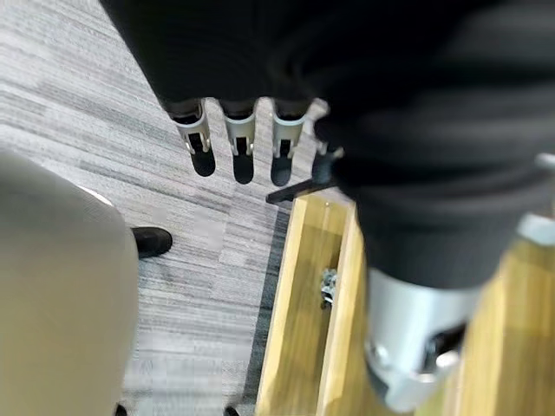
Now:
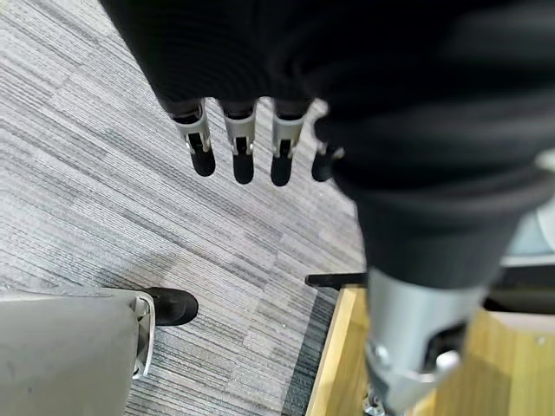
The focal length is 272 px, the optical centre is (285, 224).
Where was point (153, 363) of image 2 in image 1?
[144, 287]
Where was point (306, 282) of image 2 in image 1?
[267, 201]
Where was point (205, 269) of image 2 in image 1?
[172, 204]
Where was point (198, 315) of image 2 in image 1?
[173, 244]
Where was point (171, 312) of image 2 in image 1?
[147, 246]
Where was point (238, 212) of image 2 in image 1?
hidden
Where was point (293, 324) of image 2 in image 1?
[260, 238]
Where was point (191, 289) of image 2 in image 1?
[162, 224]
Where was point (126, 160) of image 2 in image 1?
[66, 112]
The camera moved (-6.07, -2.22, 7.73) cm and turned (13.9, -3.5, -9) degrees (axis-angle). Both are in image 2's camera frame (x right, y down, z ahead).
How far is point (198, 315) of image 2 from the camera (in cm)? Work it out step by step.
Same point in image 1: (173, 244)
Lens distortion: small
Corrected for the turn = (173, 244) rotated by (-13.9, 3.5, 9) degrees = (181, 294)
Shift in y = 294 - 315 = -21 px
Pixels from centre = 294 - 224 = 70 px
Depth = (focal length × move down - pixels from centre × move ahead) / shift = (272 × (-2.22) - 70 × 7.73) / (-21) = (-603.84 - 541.1) / (-21) = -1144.94 / (-21) = 54.5 cm
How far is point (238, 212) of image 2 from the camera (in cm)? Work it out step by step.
Same point in image 1: hidden, so can't triangulate
Estimated depth ≈ 60.9 cm
